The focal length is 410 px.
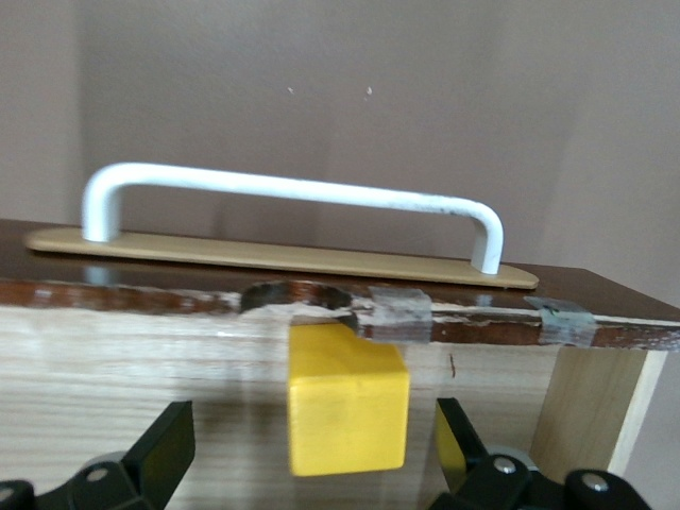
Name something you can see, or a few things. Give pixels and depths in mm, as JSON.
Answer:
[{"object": "block", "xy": [346, 400], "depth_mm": 164}, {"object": "handle", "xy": [288, 190], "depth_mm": 158}]

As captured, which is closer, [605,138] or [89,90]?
[89,90]

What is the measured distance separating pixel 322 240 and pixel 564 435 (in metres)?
0.199

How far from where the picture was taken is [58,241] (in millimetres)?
147

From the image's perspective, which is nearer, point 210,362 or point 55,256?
point 55,256

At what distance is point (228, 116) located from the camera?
28.0 cm

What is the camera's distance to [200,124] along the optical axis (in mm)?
280

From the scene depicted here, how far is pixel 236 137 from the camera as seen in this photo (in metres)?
0.285

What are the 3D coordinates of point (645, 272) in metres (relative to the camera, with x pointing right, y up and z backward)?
(0.266, -0.014, -0.358)

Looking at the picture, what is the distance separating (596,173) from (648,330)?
0.216 metres

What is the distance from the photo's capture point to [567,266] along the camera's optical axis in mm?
347

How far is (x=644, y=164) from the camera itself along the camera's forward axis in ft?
1.069

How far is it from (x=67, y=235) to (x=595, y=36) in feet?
1.146

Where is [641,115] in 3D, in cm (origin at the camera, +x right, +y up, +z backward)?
(22.9, 10.9, -31.3)

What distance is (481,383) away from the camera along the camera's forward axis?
23.1 centimetres

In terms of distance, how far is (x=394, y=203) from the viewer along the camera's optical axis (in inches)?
6.42

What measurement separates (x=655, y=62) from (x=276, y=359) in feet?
1.120

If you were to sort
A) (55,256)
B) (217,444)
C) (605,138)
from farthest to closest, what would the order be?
(605,138) → (217,444) → (55,256)
